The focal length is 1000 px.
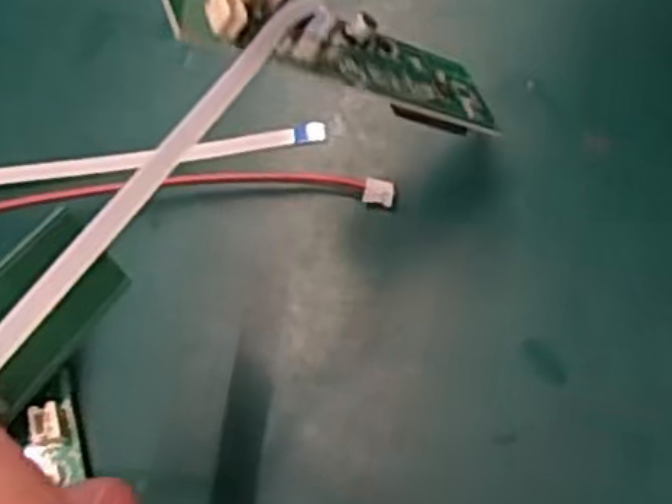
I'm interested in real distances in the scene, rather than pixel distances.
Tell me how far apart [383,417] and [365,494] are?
17 mm

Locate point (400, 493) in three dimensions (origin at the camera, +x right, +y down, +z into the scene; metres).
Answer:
(0.015, 0.053, 0.223)

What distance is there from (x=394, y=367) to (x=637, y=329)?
57mm

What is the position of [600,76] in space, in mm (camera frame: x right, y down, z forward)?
(67, -45, 246)

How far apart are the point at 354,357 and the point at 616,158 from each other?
8.1 cm

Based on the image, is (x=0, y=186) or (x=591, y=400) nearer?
(x=591, y=400)

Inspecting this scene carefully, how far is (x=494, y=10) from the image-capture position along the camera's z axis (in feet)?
0.830

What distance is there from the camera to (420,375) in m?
0.232

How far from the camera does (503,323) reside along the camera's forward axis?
234 mm

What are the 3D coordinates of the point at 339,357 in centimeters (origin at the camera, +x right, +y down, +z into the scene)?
(0.1, 2.4, 23.6)

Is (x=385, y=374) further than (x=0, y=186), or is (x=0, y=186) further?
(x=0, y=186)

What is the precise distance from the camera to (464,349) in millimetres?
233

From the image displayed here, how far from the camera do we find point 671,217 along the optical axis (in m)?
0.235

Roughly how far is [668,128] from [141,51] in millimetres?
137

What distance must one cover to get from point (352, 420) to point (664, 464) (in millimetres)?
70

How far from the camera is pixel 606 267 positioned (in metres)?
0.234

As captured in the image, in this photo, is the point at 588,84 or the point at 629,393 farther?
the point at 588,84

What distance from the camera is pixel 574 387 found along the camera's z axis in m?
0.225

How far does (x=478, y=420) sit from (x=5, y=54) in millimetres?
159

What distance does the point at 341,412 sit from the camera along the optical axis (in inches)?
9.12

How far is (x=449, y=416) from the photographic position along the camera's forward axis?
0.228m
